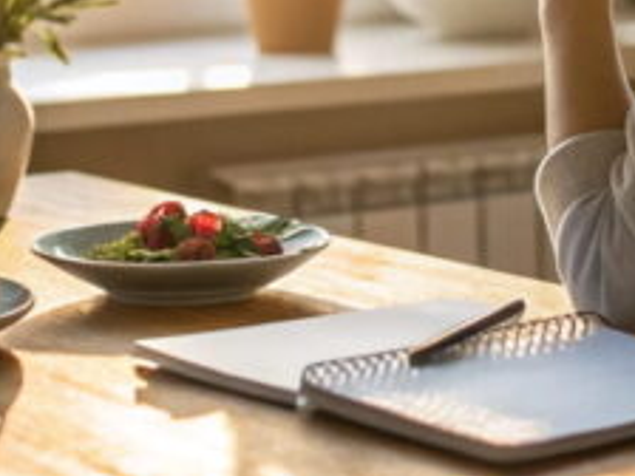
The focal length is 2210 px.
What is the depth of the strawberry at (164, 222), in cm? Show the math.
Opposite edges: (136, 225), (185, 225)
Actual size across the view: about 4.0 cm
Size in pixels = 185 - 136 = 49 px
Depth = focal length * actual size / size in pixels = 2210 * 4.0 / 49 = 180.4 cm
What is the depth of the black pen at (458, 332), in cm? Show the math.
Opposite edges: (408, 360), (525, 303)
Actual size across the view: about 8.6 cm
Size in pixels = sqrt((525 - 408)^2 + (360 - 303)^2) = 130 px
Depth = focal length * actual size / size in pixels = 2210 * 8.6 / 130 = 146.2 cm
